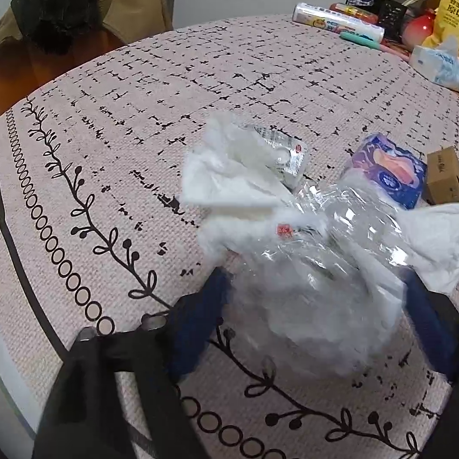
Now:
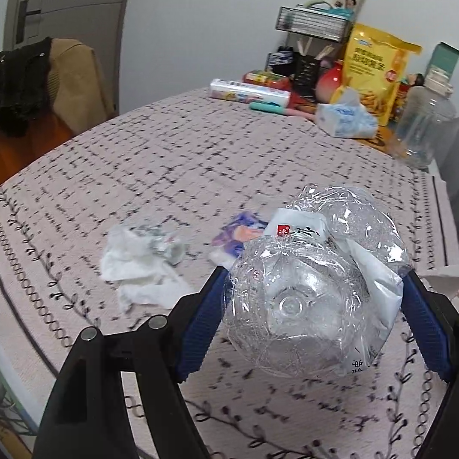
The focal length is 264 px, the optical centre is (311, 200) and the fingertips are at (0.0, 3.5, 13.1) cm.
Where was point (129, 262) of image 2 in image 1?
[230, 177]
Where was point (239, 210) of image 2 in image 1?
[363, 132]
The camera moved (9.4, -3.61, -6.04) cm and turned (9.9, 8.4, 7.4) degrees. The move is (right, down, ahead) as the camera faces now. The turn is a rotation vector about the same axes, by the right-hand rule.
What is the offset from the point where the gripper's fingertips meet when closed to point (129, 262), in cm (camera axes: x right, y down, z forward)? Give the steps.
Match in image 1: (230, 177)
Lens distortion: too large to triangulate
Estimated depth ≈ 16.9 cm
Right of the camera ≈ -14.6 cm
Down from the camera ≈ 4.9 cm
Offset = (right, down, depth) - fingertips = (-14.6, 4.9, 16.9) - (0.0, 3.5, 13.1) = (-14.6, 1.4, 3.8) cm
Between the fingers? no
